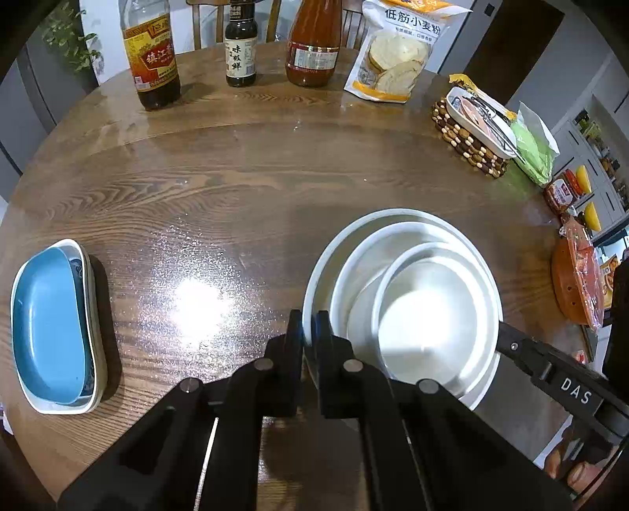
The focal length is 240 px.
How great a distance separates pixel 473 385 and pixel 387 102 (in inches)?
14.71

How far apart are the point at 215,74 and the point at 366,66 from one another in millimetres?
234

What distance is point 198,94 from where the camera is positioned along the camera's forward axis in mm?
253

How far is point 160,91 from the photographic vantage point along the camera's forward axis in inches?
8.28

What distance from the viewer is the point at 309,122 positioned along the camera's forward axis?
0.825 ft

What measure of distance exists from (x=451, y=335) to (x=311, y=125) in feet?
0.828

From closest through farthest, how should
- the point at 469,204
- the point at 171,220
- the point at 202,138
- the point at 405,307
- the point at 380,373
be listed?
the point at 380,373, the point at 405,307, the point at 171,220, the point at 202,138, the point at 469,204

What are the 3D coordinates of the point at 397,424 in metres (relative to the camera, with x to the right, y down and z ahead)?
(0.022, 0.045, 0.051)

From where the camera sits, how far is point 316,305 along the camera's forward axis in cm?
11.6

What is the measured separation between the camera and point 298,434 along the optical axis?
0.135m

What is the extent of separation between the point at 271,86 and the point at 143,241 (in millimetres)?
268

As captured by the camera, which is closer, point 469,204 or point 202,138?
point 202,138

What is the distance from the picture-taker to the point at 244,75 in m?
0.252

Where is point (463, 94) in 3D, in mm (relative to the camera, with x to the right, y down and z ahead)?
(263, -291, 296)

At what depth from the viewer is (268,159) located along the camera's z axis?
220 mm

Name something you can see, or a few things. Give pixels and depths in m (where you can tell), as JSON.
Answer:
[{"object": "flour bag", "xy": [397, 51]}, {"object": "blue oval dish", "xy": [47, 326]}, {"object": "white plate", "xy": [330, 256], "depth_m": 0.126}, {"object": "tray", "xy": [471, 130], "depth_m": 0.267}, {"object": "small bowl", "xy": [428, 314], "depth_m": 0.132}, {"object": "orange basket", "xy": [578, 283]}]

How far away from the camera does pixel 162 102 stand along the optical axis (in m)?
0.228

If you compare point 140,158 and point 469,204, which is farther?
point 469,204
